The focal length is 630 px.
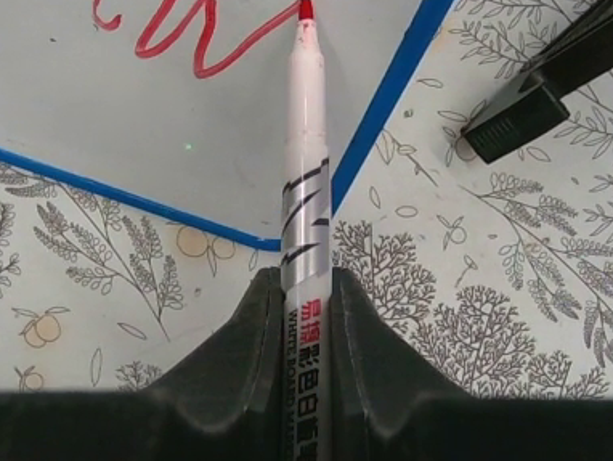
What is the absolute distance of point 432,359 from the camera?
227 millimetres

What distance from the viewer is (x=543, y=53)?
20.7 centimetres

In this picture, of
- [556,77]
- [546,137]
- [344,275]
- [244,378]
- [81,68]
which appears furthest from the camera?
[546,137]

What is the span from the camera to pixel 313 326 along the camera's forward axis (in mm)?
111

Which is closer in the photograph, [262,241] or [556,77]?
[556,77]

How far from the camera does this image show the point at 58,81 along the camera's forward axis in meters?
0.175

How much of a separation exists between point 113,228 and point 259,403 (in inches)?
6.34

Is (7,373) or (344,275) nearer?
(344,275)

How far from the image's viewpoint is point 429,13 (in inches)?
5.18

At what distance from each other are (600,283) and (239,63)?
0.498 feet

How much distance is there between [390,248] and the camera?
0.221 m

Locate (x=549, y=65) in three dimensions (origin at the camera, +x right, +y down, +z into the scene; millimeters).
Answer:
(76, -52, 193)

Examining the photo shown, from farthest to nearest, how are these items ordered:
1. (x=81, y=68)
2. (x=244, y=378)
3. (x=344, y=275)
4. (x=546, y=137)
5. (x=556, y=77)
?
(x=546, y=137), (x=556, y=77), (x=81, y=68), (x=344, y=275), (x=244, y=378)

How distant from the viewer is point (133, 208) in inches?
8.57

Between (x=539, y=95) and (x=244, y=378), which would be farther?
(x=539, y=95)

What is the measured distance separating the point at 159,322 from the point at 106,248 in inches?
1.25

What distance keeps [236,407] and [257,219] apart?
0.461 ft

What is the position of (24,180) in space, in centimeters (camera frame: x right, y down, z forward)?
(-9.6, -1.7, 21.6)

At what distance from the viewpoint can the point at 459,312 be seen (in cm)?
22.5

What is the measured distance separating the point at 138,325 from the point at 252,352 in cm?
14.3

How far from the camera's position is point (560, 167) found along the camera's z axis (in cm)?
21.8

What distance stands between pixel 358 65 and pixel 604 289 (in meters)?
0.137

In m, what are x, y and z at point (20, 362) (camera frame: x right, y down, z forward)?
(-0.101, 0.046, 0.225)
